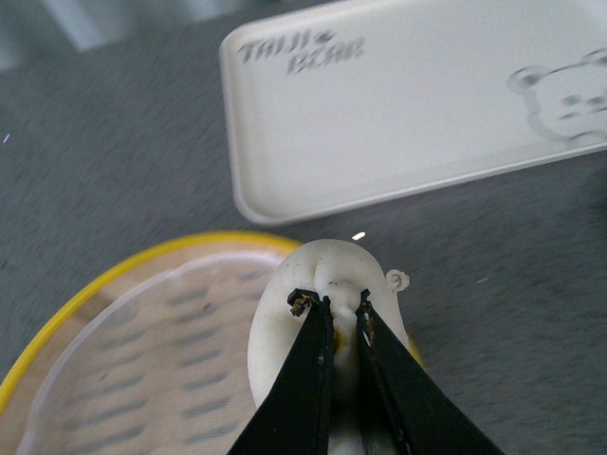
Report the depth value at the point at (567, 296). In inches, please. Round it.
10 in
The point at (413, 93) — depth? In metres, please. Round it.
0.35 m
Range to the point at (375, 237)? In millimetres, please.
282 mm
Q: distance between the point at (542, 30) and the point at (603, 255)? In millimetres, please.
252 mm
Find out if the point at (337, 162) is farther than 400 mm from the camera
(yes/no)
no
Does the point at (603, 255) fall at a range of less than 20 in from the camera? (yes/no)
yes
